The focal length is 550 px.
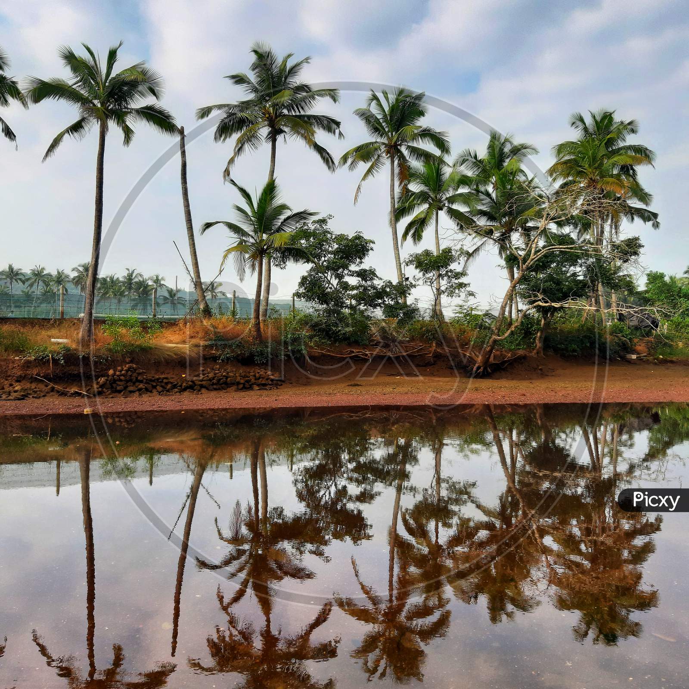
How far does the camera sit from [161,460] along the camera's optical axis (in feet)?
29.6

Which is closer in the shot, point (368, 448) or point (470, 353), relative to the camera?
point (368, 448)

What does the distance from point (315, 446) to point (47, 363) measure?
32.5ft

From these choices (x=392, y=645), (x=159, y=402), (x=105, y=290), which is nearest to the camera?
(x=392, y=645)

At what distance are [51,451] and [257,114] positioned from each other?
18560mm

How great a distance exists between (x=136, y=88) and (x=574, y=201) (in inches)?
599

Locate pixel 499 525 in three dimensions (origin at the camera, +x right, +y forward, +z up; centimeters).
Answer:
(169, 599, -197)

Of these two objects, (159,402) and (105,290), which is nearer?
(159,402)

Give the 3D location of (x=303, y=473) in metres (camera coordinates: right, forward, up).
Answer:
(-0.62, 8.34, -1.94)

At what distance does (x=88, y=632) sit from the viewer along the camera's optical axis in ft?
12.8

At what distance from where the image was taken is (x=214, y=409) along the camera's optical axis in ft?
47.3

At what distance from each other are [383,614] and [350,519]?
7.08 ft

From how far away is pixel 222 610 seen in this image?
13.9 feet

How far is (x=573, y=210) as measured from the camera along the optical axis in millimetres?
17469

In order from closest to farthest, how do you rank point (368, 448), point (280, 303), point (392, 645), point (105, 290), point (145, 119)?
point (392, 645) → point (368, 448) → point (145, 119) → point (280, 303) → point (105, 290)

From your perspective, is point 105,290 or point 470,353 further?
point 105,290

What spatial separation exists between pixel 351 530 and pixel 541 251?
1383 centimetres

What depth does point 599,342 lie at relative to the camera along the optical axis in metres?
25.6

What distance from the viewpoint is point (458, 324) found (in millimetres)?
23703

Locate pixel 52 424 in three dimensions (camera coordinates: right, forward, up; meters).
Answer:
(-6.43, 12.15, -1.77)

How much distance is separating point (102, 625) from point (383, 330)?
58.7 ft

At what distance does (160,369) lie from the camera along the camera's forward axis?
1695 centimetres

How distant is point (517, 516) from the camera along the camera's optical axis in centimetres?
625
